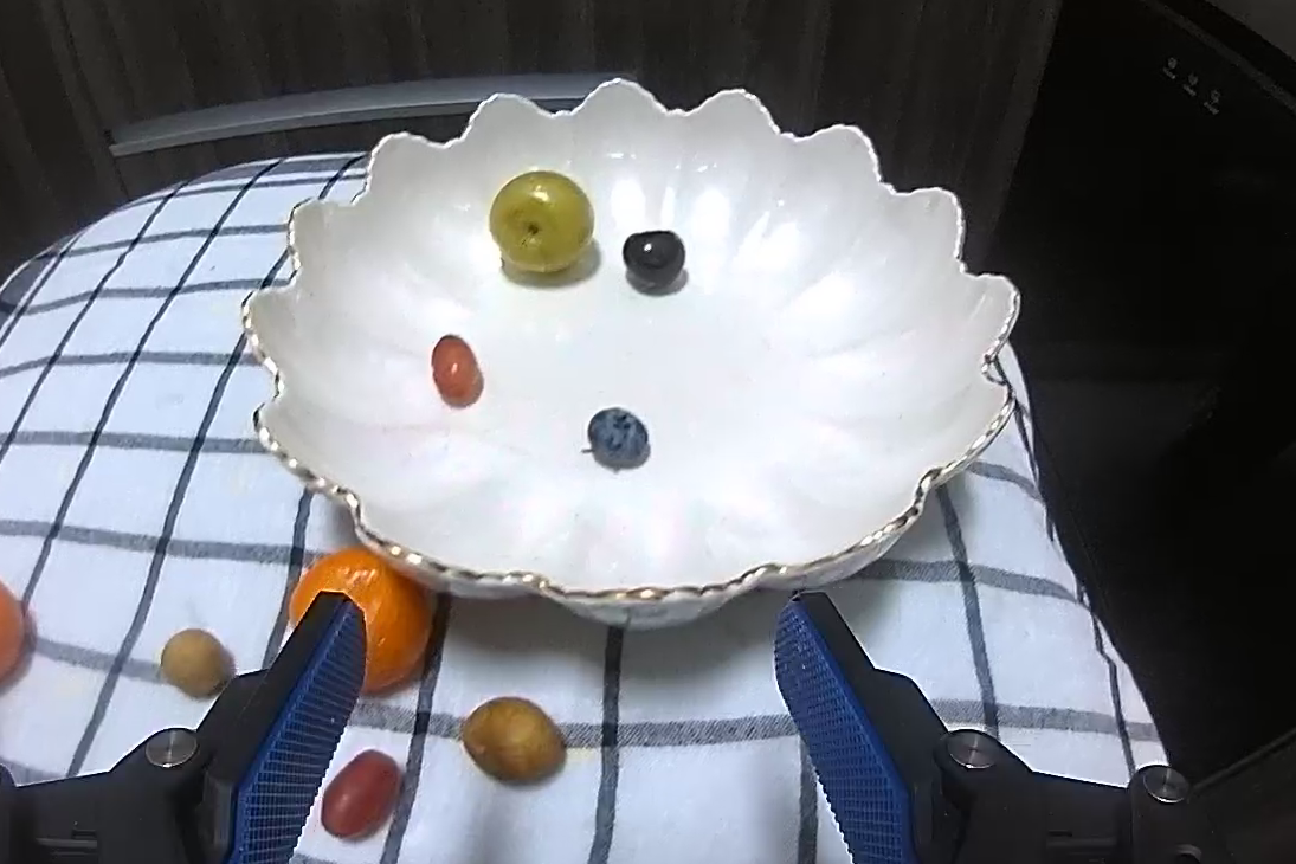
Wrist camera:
Wiping the photo from its left edge toward its right edge, which gets reached sooner, the longan at pixel (x=194, y=663) or the green plum at pixel (x=541, y=220)? Answer: The longan.
Tapping the longan at pixel (x=194, y=663) on its right edge sends it which way, away from the centre or toward the centre of the image? Answer: Away from the centre.
If the longan at pixel (x=194, y=663) were perfectly sharp in this shot, would any blur on the dark cherry at pixel (x=653, y=259) come from it being in front of the focus or behind the focus? Answer: Behind the focus.
When a scanner sweeps this picture from top to bottom, does it reach the green plum at pixel (x=541, y=220) earlier than the red grape tomato at pixel (x=456, y=368)? Answer: Yes.
